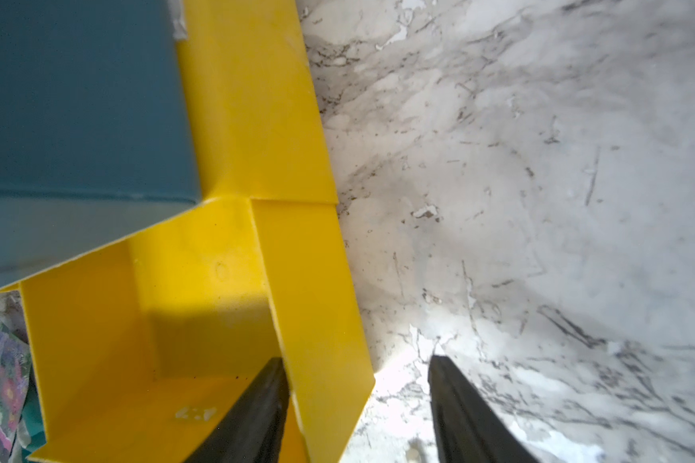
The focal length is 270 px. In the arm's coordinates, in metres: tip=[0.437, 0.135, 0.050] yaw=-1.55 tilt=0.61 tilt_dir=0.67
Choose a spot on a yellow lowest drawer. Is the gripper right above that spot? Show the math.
Yellow lowest drawer: pixel (160, 319)
Spot straight below the gripper: (386, 332)
Offset right in the picture ~ -0.172 m
Offset up in the picture ~ -0.017 m (as if seen from straight overhead; perspective puts the point's pixel above the landing spot)
Picture right, in the arm's axes = (cos(yaw), sin(yaw)) = (cos(-1.55), sin(-1.55)) = (0.021, -1.000)
Picture up, in the arm's axes = (-sin(yaw), cos(yaw)) = (1.000, 0.021)
Move = offset right * picture right + offset up * picture up = -0.172 * (0.021, -1.000) + (-0.017) * (1.000, 0.021) = (-0.021, 0.172) m
New position = tip + move = (0.437, 0.135) + (-0.021, 0.172) = (0.416, 0.307) m
Distance to move = sqrt((-0.021)**2 + 0.172**2) = 0.173 m
Lined up (within 0.02 m)? 0.173 >= 0.02, so no
